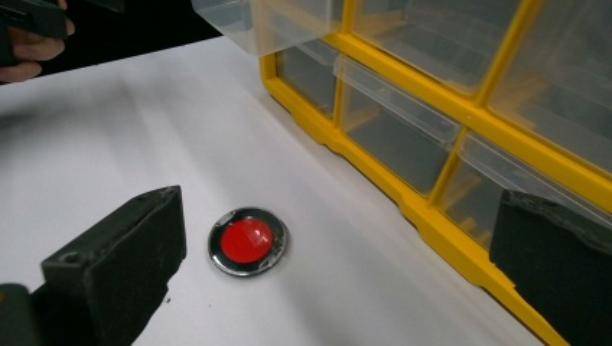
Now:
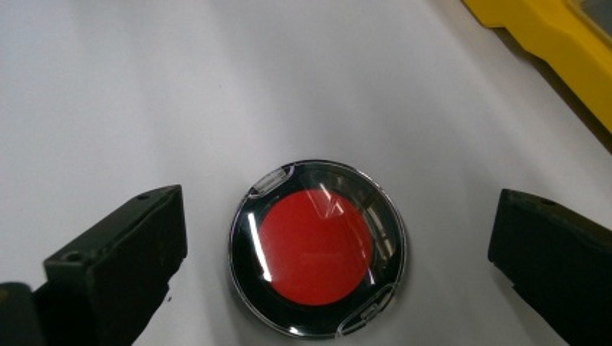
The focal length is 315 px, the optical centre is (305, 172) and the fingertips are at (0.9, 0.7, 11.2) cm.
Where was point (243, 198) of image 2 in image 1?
[212, 227]
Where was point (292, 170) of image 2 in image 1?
[234, 213]
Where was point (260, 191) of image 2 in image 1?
[220, 223]
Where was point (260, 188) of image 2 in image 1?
[220, 222]
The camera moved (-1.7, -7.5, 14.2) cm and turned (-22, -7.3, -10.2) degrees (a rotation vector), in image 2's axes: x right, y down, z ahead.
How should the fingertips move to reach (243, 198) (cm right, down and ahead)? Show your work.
In image 1: (212, 227)
Lens distortion: small
Corrected for the turn = (212, 227) rotated by (22, 7.3, 10.2) degrees = (256, 91)
Shift in y = 91 - 198 = -107 px
Pixels from centre = 91 - 172 = -81 px
Depth = (focal length × move down - pixels from centre × move ahead) / shift = (315 × (-7.5) - (-81) × 14.2) / (-107) = (-2362.5 - (-1150.2)) / (-107) = -1212.3 / (-107) = 11.3 cm
Right of the camera = (x - centre x) × depth / focal length = (243 - 305) × 11.3 / 315 = -2.2 cm
Down from the camera = (y - centre y) × depth / focal length = (198 - 172) × 11.3 / 315 = 0.9 cm
From the fingertips = (right, down, depth) - fingertips = (-2.2, 0.9, 11.3) - (0.9, 0.7, 11.2) = (-3.1, 0.2, 0.1) cm
Between the fingers? maybe
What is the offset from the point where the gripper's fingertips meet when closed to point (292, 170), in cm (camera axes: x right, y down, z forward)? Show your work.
In image 1: (234, 213)
Lens distortion: small
Corrected for the turn = (234, 213) rotated by (22, 7.3, 10.2) degrees = (279, 81)
Shift in y = 81 - 170 = -89 px
Pixels from centre = 81 - 172 = -91 px
Depth = (focal length × move down - pixels from centre × move ahead) / shift = (315 × (-7.5) - (-91) × 14.2) / (-89) = (-2362.5 - (-1292.2)) / (-89) = -1070.3 / (-89) = 12.0 cm
Right of the camera = (x - centre x) × depth / focal length = (292 - 305) × 12.0 / 315 = -0.5 cm
Down from the camera = (y - centre y) × depth / focal length = (170 - 172) × 12.0 / 315 = -0.1 cm
From the fingertips = (right, down, depth) - fingertips = (-0.5, -0.1, 12.0) - (0.9, 0.7, 11.2) = (-1.4, -0.8, 0.8) cm
Between the fingers? maybe
